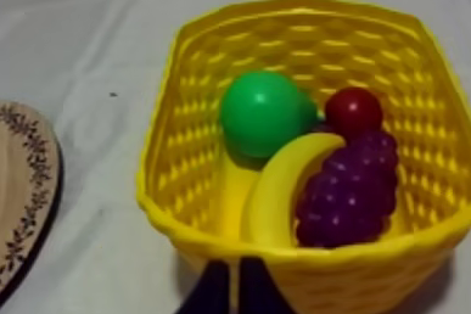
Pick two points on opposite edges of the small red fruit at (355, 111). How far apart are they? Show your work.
Real size ≈ 4.3 cm
Opposite edges: (327, 122), (379, 102)
Apparent size = √((379 − 327)² + (122 − 102)²) = 56 px
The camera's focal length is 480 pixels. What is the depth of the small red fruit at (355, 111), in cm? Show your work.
Depth = focal length × real size / apparent size = 480 × 4.3 / 56 = 36.9 cm
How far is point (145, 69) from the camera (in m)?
0.48
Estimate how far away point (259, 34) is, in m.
0.35
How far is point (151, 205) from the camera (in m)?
0.21
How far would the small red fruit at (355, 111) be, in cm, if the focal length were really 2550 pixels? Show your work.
Depth = focal length × real size / apparent size = 2550 × 4.3 / 56 = 195.8 cm
